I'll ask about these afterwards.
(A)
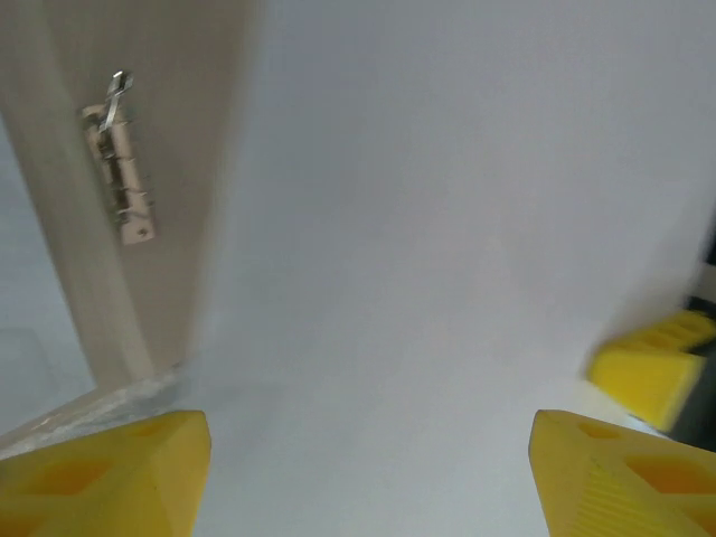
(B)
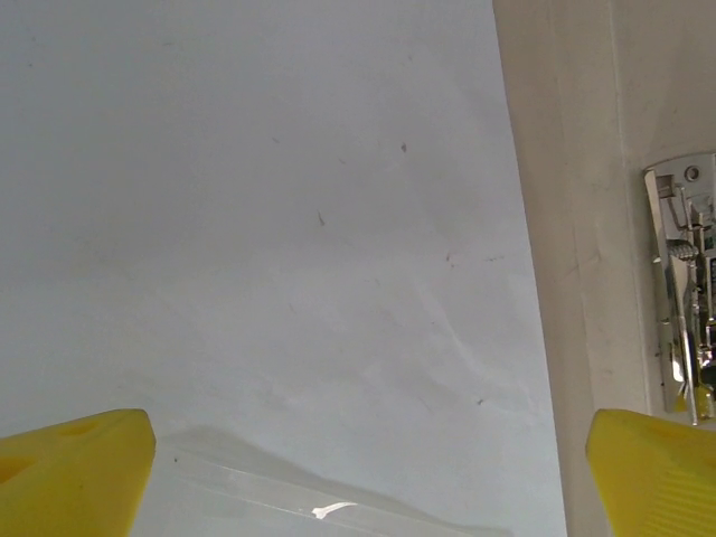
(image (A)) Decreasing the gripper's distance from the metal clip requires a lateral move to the left.
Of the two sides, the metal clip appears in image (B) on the right.
